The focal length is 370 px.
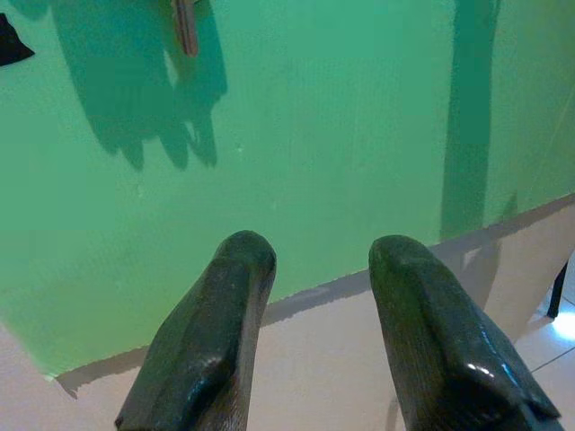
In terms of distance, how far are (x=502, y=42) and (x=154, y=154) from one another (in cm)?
22.9

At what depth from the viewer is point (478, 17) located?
21.7 centimetres

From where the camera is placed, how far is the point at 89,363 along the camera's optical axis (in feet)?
0.786

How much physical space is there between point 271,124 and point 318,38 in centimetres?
4.9

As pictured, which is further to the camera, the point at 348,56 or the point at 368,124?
the point at 368,124

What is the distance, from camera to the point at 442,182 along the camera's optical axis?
0.292 metres

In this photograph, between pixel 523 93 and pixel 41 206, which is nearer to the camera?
pixel 41 206

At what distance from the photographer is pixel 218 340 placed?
0.060 metres

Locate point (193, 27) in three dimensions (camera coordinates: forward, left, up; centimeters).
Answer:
(14.2, 3.8, 7.4)

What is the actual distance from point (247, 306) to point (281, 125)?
14.6 centimetres

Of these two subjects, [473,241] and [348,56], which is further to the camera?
[473,241]

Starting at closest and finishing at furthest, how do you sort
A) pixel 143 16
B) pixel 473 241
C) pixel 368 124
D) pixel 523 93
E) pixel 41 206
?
pixel 143 16 → pixel 41 206 → pixel 368 124 → pixel 523 93 → pixel 473 241

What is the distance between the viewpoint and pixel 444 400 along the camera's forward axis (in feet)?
0.200

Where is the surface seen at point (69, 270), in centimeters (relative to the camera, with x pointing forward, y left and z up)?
(19.4, 11.9, -2.9)

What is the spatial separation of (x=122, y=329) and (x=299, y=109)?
17.7 cm

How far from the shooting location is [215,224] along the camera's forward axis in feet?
0.713

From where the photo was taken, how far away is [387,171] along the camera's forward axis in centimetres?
25.7

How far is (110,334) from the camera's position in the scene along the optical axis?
231mm

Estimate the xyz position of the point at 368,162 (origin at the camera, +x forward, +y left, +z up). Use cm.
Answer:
(24.4, -5.2, 3.6)

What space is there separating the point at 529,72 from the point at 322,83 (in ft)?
0.569

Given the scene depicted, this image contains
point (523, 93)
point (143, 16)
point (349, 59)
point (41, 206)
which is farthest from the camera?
point (523, 93)

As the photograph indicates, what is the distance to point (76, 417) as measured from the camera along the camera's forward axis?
271mm

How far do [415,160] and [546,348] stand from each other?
926mm
